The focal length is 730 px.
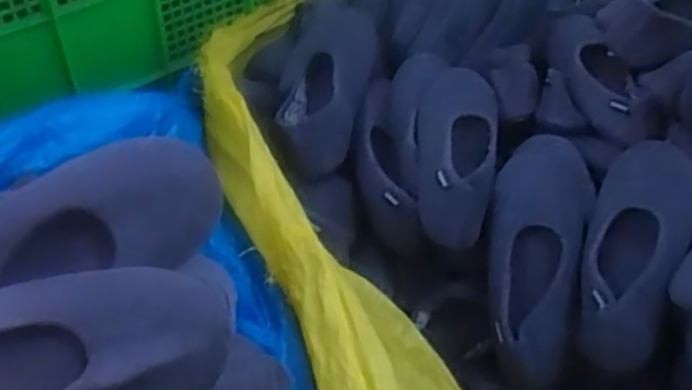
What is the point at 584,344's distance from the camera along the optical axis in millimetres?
769

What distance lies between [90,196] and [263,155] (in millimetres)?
313

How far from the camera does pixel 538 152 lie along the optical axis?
0.86 meters

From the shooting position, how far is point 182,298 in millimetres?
472

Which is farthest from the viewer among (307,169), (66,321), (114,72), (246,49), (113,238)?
(246,49)

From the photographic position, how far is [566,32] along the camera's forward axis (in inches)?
40.80

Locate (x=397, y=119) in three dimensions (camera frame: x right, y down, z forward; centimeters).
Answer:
(6.7, -9.8, 93.9)

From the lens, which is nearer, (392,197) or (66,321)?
(66,321)

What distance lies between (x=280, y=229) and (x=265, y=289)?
6.7cm

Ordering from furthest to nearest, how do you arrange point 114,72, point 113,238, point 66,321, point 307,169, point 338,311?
point 114,72 > point 307,169 > point 338,311 > point 113,238 > point 66,321

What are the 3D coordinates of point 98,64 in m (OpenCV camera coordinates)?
(-0.358, -0.189, 1.041)

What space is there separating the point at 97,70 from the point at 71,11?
104 millimetres

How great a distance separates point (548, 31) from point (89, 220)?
774 mm

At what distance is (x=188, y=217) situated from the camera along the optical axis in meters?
0.53

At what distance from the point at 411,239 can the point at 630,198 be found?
0.25 m

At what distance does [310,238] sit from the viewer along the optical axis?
0.74m

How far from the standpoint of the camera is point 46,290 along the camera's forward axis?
1.560 ft

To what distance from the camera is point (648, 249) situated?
0.78 metres

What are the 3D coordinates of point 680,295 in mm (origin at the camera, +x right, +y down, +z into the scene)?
(334, 101, 735)

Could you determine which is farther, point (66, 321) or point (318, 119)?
point (318, 119)

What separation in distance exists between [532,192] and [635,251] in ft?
0.42

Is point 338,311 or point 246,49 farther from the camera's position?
point 246,49

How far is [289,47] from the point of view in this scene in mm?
1199
